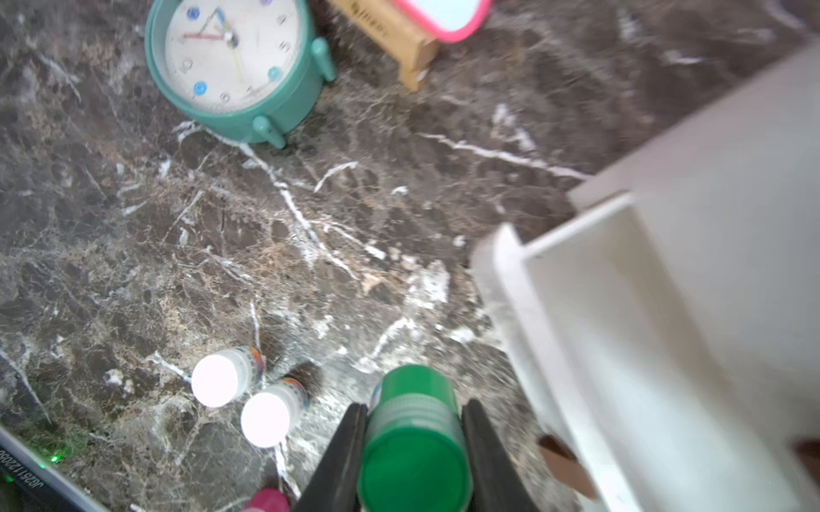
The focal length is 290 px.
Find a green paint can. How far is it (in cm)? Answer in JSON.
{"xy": [414, 475], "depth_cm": 7.3}
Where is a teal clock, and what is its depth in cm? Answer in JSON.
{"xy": [240, 65], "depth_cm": 21.6}
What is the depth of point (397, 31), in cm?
18.6
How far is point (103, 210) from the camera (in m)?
0.243
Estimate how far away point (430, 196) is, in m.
0.233
